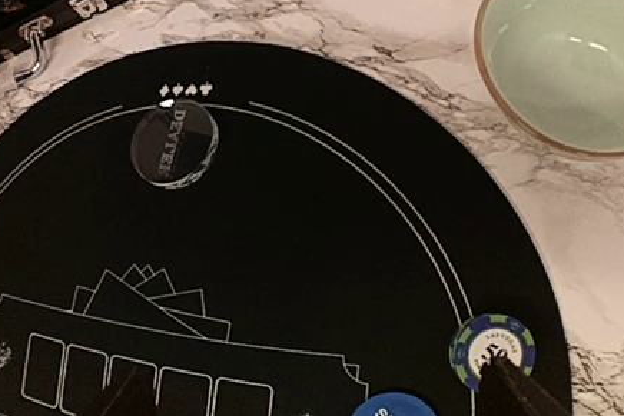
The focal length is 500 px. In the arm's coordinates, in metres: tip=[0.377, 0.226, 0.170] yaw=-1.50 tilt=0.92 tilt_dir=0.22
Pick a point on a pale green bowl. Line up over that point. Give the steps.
Pale green bowl: pixel (584, 59)
Going straight down, the gripper lands at: (377, 373)
Gap right in the picture ≈ 0.134 m
Gap up in the picture ≈ 0.157 m
Picture right, in the arm's axes = (cos(yaw), sin(yaw)) = (cos(-1.50), sin(-1.50)) = (0.071, -0.997)
Picture up, in the arm's axes = (-sin(yaw), cos(yaw)) = (0.997, 0.071)
Move = gap right × picture right + gap up × picture up = 0.134 × (0.071, -0.997) + 0.157 × (0.997, 0.071) = (0.166, -0.122) m
Goal = tip + move = (0.377, 0.226) + (0.166, -0.122) = (0.543, 0.104) m
Distance to move = √(0.166² + (-0.122)²) = 0.206 m
Lined up already (within 0.02 m)? 0.206 ≥ 0.02, so no
